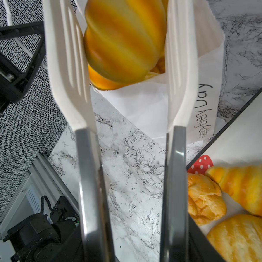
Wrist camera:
Operator: What would it take, sideways and vertically, for the arm to point at the paper bag at [149, 107]?
Robot: right: 0.005 metres, then up: 0.034 metres
Operator: Tell me how much farther the gripper must advance to line up with the paper bag at [149, 107].
Robot: approx. 0.091 metres
